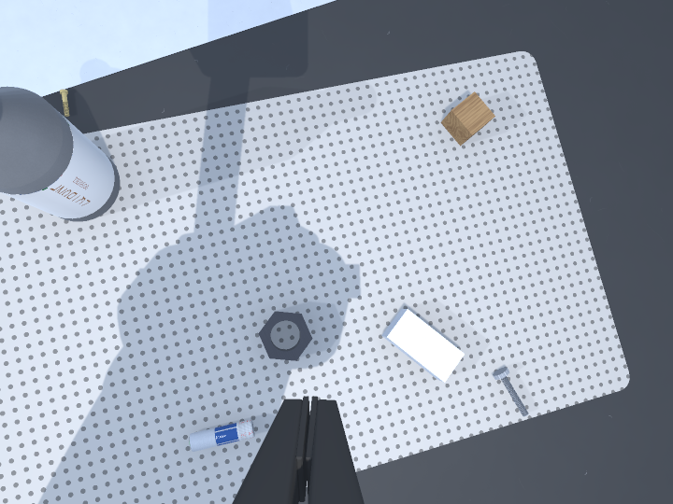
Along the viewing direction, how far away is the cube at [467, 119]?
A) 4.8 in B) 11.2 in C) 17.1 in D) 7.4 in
C)
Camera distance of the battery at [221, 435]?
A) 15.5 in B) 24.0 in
A)
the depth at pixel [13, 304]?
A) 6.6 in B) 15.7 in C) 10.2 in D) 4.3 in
B)
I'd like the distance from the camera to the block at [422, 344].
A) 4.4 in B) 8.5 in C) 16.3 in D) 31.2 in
C)
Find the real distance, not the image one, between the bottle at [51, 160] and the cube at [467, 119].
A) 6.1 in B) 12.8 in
B)
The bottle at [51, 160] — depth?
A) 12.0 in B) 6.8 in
A)
